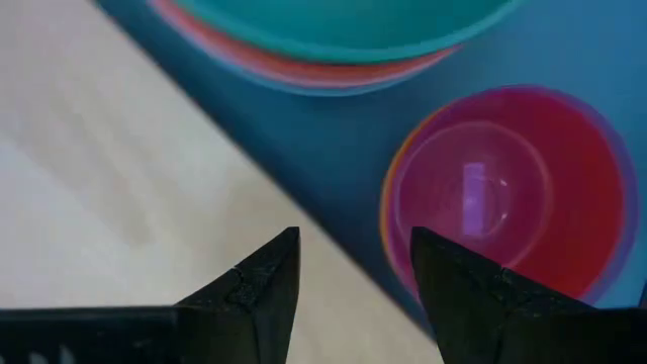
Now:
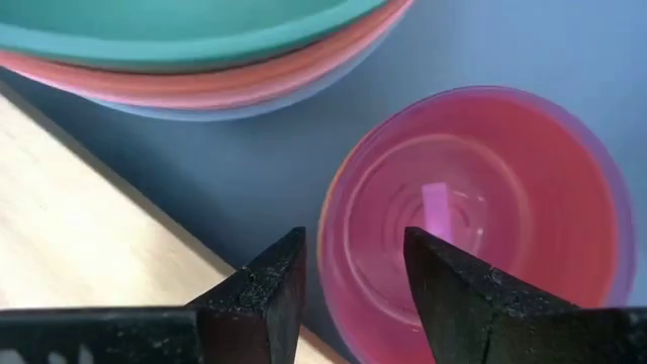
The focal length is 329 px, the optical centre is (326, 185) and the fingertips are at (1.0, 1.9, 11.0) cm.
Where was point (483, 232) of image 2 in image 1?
[510, 207]
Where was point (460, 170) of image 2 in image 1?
[496, 153]
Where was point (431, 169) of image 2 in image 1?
[471, 151]
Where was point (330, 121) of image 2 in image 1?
[392, 106]
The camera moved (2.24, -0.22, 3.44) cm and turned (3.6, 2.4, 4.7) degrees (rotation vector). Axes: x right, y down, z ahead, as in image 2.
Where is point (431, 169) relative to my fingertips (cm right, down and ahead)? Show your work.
Match in image 1: (471, 151)
Lens distortion: small
Corrected for the turn = (471, 151) rotated by (-3.6, -2.4, -4.7) degrees = (452, 161)
Disparity in x = 452 − 431 = 21 px
Pixels from centre = 452 − 326 = 126 px
Depth = (focal length × move right − pixels from centre × move ahead) ÷ disparity = (329 × 2.24 − 126 × 3.44) ÷ 21 = (736.96 − 433.44) ÷ 21 = 303.52 ÷ 21 = 14.5 cm
Right of the camera = (x − centre x) × depth ÷ focal length = (431 − 326) × 14.5 ÷ 329 = 4.6 cm
Down from the camera = (y − centre y) × depth ÷ focal length = (169 − 185) × 14.5 ÷ 329 = -0.7 cm
Offset = (right, down, depth) − fingertips = (4.6, -0.7, 14.5) − (1.0, 1.9, 11.0) = (3.6, -2.6, 3.5) cm
Would closing now pinch that exact spot? no
